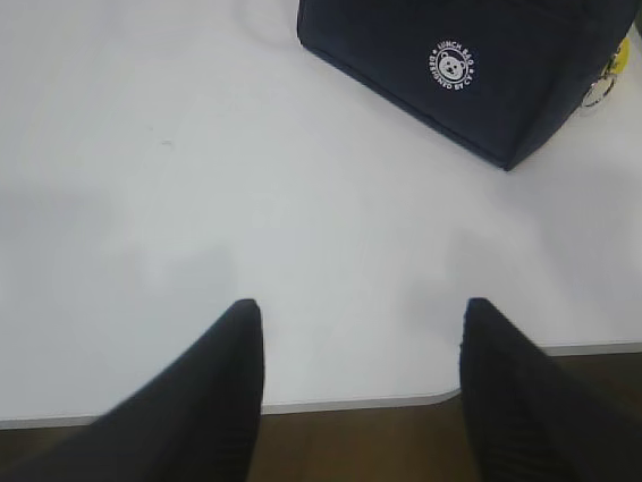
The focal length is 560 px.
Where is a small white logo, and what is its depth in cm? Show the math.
Position in the image: (449, 61)
Edge pixels: (452, 41), (452, 89)
Apparent size = 89 - 41 = 48 px
Physical size ≈ 3.2 cm
Depth = focal length × physical size / apparent size = 560 × 3.2 / 48 = 37.3 cm
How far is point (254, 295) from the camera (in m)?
0.318
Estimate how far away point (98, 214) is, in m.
0.340
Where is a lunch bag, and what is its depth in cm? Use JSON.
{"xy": [487, 34], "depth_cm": 32.9}
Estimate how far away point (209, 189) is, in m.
0.358
